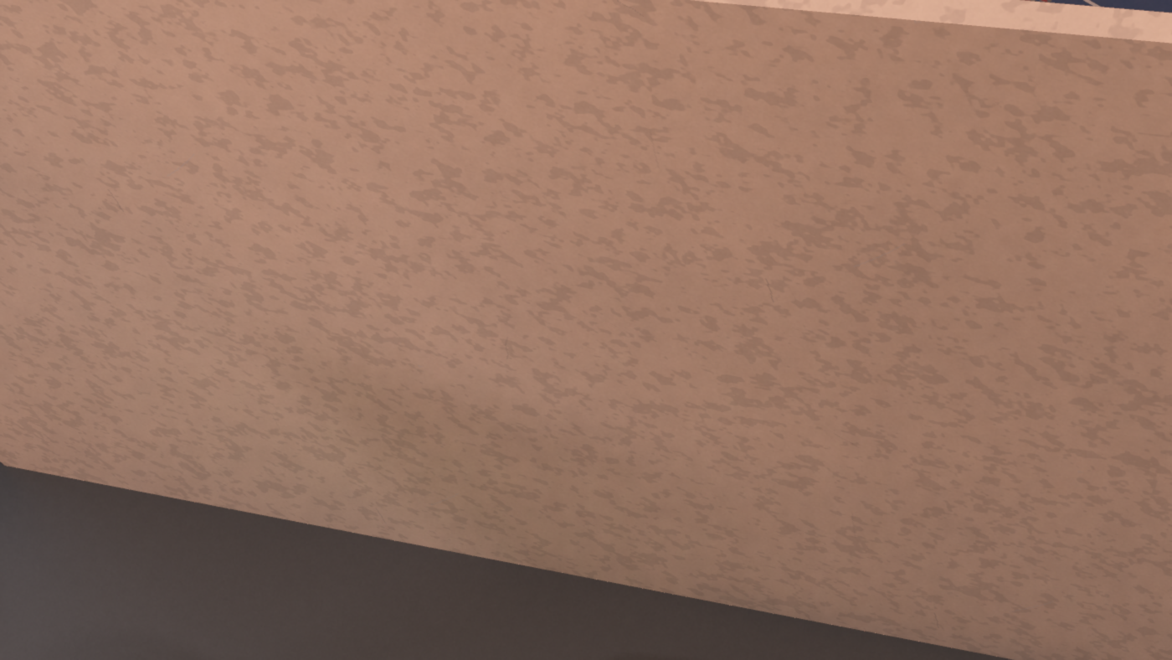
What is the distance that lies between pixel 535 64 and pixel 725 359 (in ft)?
0.28

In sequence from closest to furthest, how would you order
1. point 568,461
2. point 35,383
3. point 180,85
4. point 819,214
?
point 819,214 → point 180,85 → point 568,461 → point 35,383

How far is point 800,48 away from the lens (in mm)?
368

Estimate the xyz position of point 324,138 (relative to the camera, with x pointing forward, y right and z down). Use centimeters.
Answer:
(44.0, -4.2, -3.1)

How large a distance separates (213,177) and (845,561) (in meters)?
0.15

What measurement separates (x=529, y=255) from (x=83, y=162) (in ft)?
0.28

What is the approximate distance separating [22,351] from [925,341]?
0.739ft

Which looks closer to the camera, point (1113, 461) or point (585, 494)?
point (1113, 461)

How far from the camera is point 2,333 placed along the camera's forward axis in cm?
57.1

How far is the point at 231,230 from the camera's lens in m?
0.48

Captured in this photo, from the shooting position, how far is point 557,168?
422 millimetres

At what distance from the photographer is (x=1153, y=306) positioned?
0.40 m

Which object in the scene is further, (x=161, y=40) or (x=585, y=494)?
(x=585, y=494)

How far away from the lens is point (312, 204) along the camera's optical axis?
1.521 ft

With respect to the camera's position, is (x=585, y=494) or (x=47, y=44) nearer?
(x=47, y=44)

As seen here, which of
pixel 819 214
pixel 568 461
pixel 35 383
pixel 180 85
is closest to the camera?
pixel 819 214

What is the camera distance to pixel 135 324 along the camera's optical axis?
0.54 m

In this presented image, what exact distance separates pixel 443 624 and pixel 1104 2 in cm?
25.0

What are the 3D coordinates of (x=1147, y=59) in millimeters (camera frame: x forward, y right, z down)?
(343, 71, -34)

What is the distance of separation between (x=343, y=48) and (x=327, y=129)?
0.092 feet

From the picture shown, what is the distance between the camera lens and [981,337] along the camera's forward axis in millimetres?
425

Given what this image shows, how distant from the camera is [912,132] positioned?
37.8 centimetres

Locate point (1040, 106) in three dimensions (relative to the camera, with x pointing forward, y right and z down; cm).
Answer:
(36.1, 6.0, -3.0)
